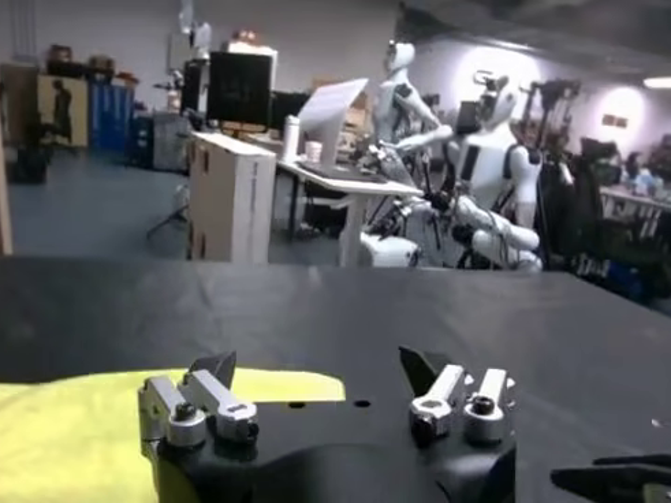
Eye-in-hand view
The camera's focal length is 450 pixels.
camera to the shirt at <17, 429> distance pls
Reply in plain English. Judging by eye, the shirt at <17, 429> is 0.26 m from the camera.
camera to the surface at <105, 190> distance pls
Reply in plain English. Judging by eye, the surface at <105, 190> is 4.34 m from the camera.
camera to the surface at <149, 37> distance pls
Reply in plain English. Judging by eye, the surface at <149, 37> is 6.34 m from the camera.
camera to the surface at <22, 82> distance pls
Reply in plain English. Judging by eye, the surface at <22, 82> is 5.77 m from the camera.
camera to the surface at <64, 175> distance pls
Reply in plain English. Judging by eye, the surface at <64, 175> is 4.67 m from the camera.
